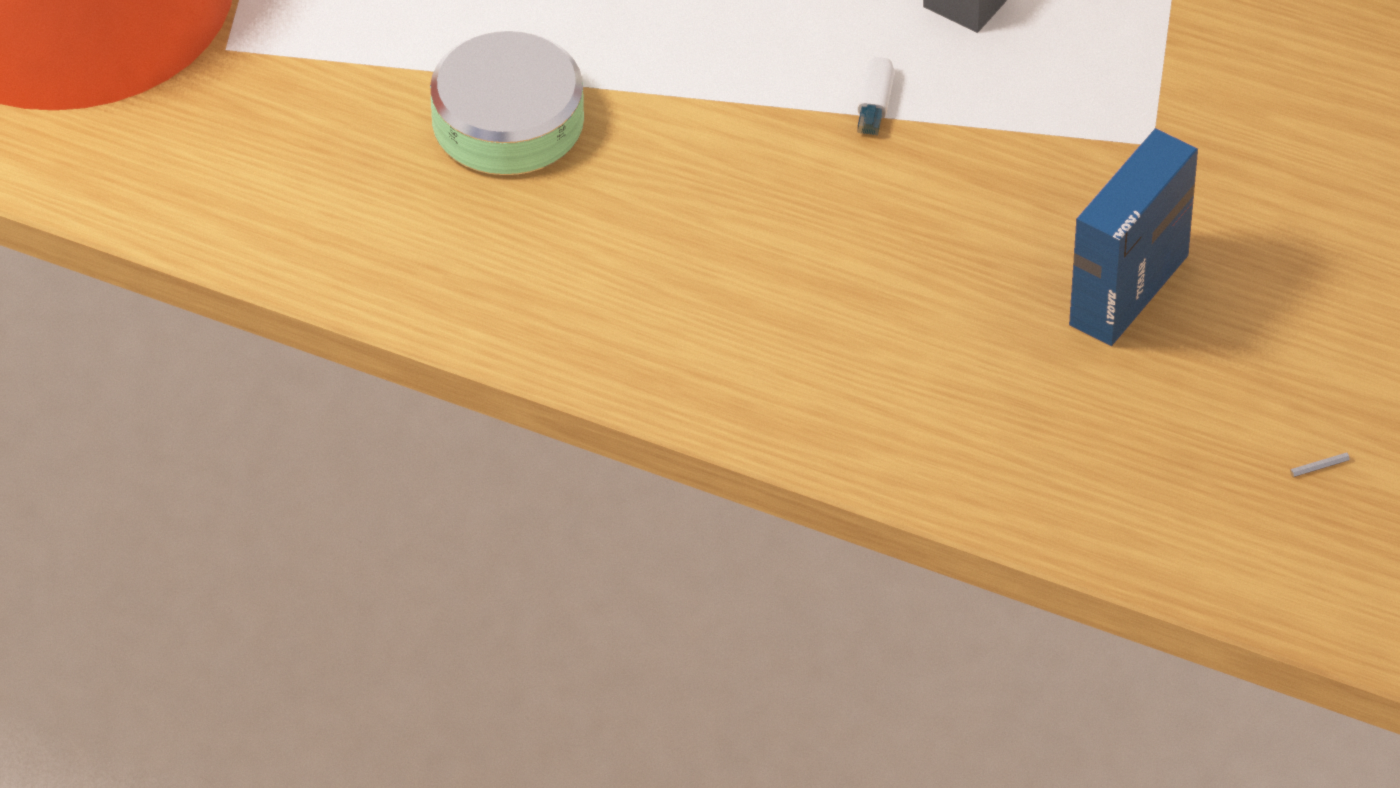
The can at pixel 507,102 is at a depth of 319 centimetres.
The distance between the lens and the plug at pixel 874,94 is 323 centimetres.
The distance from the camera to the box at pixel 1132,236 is 307 centimetres.
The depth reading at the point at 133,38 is 321 centimetres.
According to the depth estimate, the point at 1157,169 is 309 centimetres from the camera.
